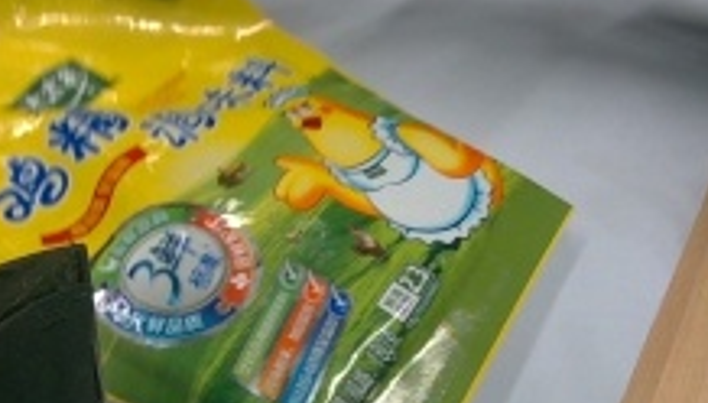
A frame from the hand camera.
So how far away from us is the surface at (79, 190) in this picture, in centimeters? Answer in a sentence.
=> Looking through the camera, the surface at (79, 190) is about 20.7 cm away.
What depth would a depth sensor at the camera report for the surface at (667, 1), in centimeters? Answer in a sentence.
=> The distance from the camera to the surface at (667, 1) is 37.8 cm.
Nearer to camera: the surface at (440, 170), or the surface at (518, 141)? Answer in a sentence.
=> Of the two, the surface at (440, 170) and the surface at (518, 141), the one nearest the camera is the surface at (440, 170).
